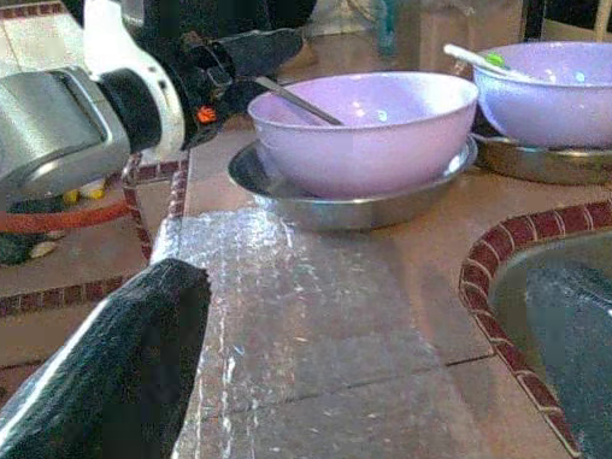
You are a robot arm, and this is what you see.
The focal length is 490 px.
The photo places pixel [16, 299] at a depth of 482 mm.
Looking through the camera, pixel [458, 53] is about 346 mm away.
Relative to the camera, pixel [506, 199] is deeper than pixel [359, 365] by 112 mm.
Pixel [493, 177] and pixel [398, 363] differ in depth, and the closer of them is pixel [398, 363].
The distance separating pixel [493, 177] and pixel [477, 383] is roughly 191 mm.
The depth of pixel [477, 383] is 186 mm.
